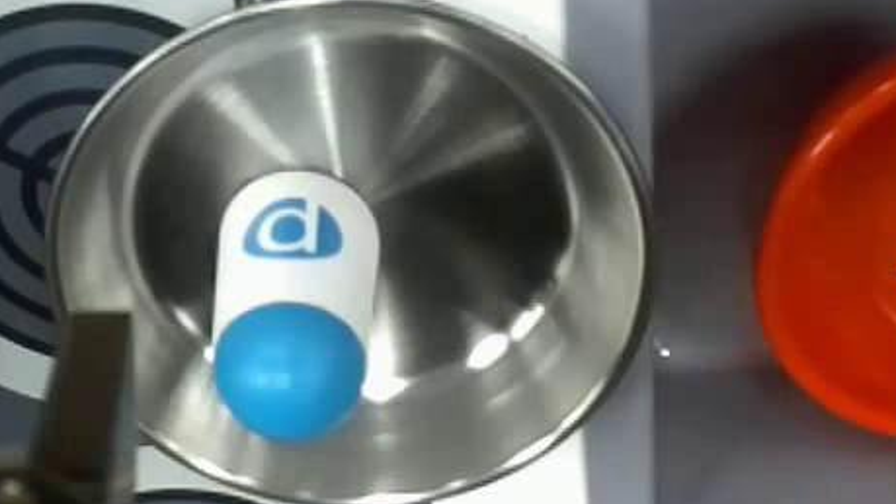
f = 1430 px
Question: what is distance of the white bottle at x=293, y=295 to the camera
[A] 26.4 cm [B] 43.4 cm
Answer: [A]

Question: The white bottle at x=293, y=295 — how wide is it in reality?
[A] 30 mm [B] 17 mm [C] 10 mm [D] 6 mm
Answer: [A]

